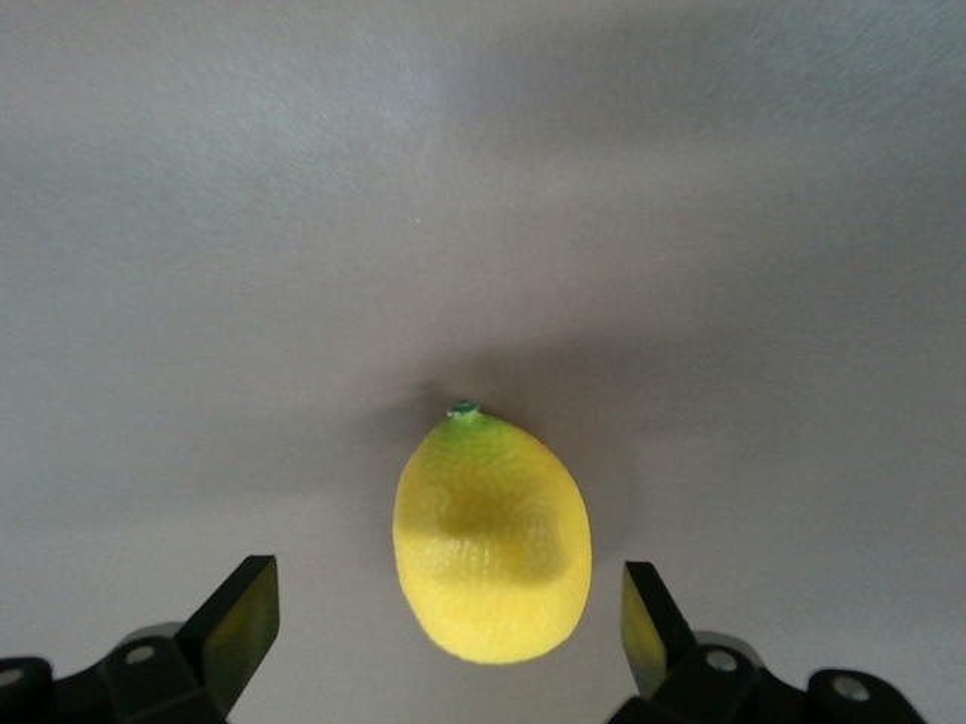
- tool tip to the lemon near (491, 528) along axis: 0.3 inches.
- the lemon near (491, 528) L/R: Right.
